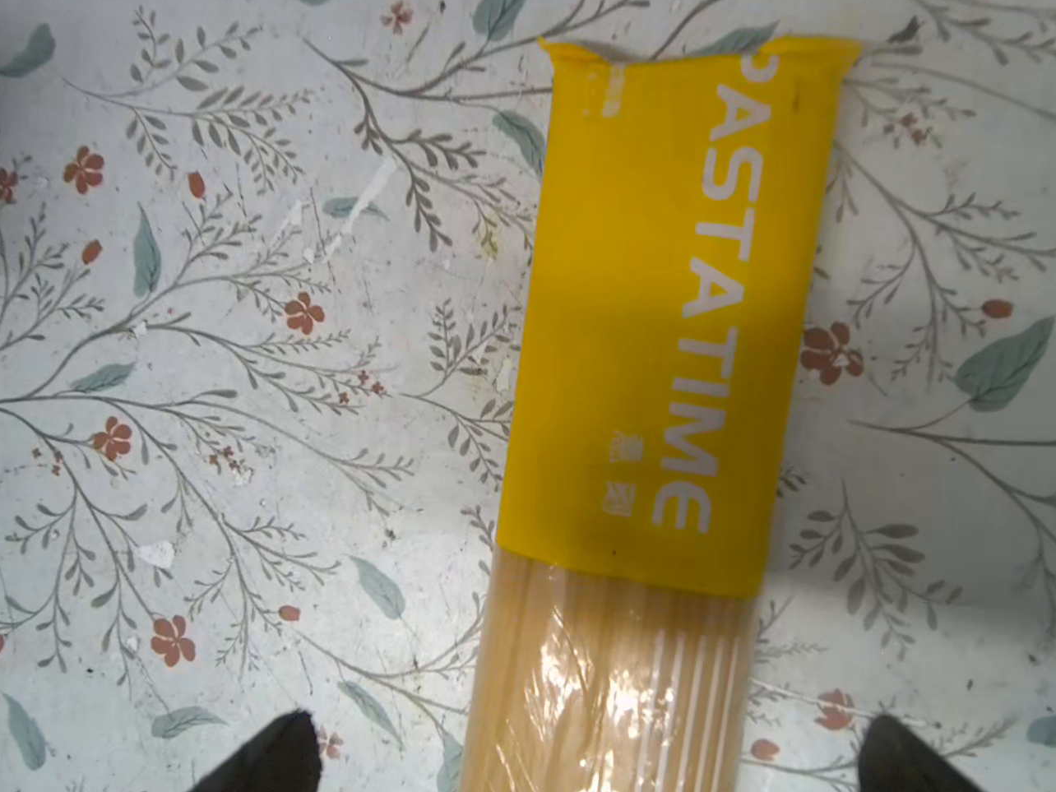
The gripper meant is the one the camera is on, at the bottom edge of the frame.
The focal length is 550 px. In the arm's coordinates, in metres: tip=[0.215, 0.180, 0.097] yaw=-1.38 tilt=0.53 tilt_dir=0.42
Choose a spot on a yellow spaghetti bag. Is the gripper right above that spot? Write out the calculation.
Yellow spaghetti bag: at (690, 147)
Going straight down, the gripper lands at: (625, 633)
Gap right in the picture ≈ 0.019 m
Gap up in the picture ≈ 0.130 m
Picture right, in the arm's axes = (cos(yaw), sin(yaw)) = (cos(-1.38), sin(-1.38)) = (0.190, -0.982)
Picture up, in the arm's axes = (-sin(yaw), cos(yaw)) = (0.982, 0.190)
Move = gap right × picture right + gap up × picture up = 0.019 × (0.190, -0.982) + 0.130 × (0.982, 0.190) = (0.131, 0.006) m
Target = tip + move = (0.215, 0.180) + (0.131, 0.006) = (0.346, 0.186) m
Length of the move = √(0.131² + 0.006²) = 0.131 m
Lined up (within 0.02 m)? 0.131 ≥ 0.02, so no
